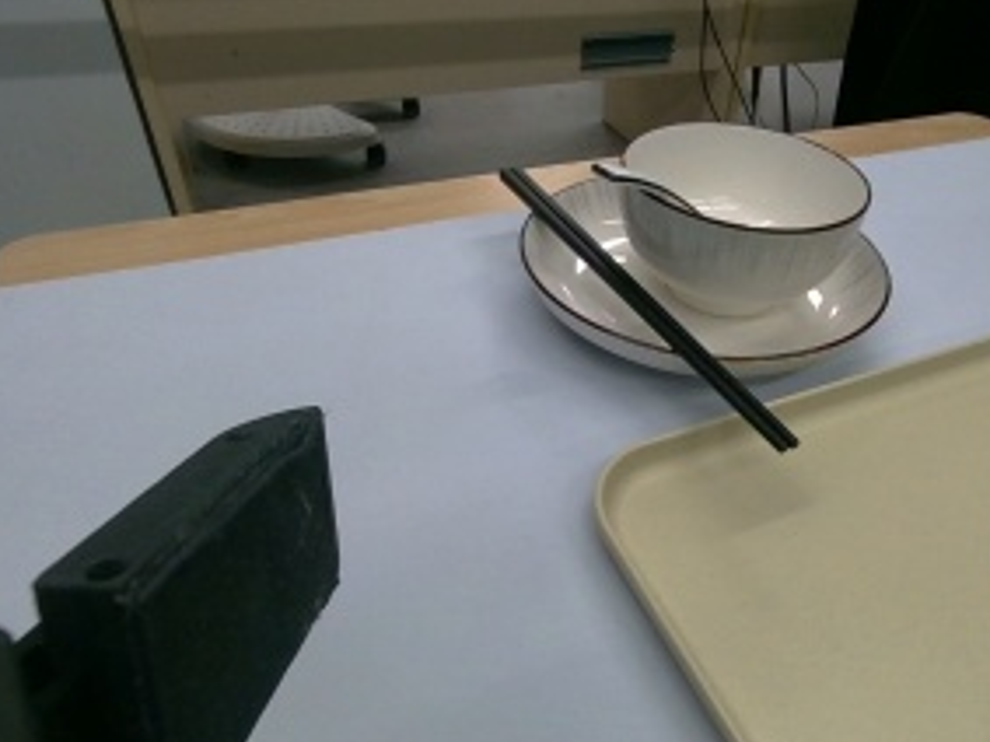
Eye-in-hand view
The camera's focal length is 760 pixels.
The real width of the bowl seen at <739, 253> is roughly 10.2 cm.
